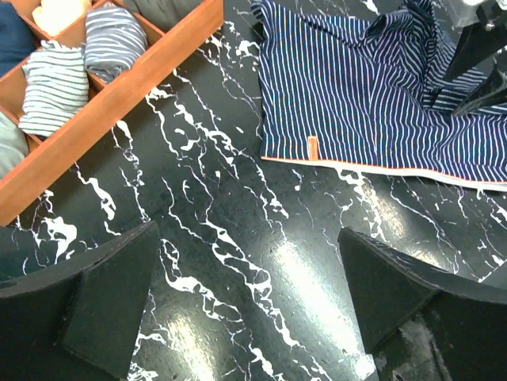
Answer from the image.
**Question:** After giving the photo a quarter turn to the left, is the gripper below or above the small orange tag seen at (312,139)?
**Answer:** Below

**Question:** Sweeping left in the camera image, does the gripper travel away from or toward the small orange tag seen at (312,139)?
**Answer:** Away from

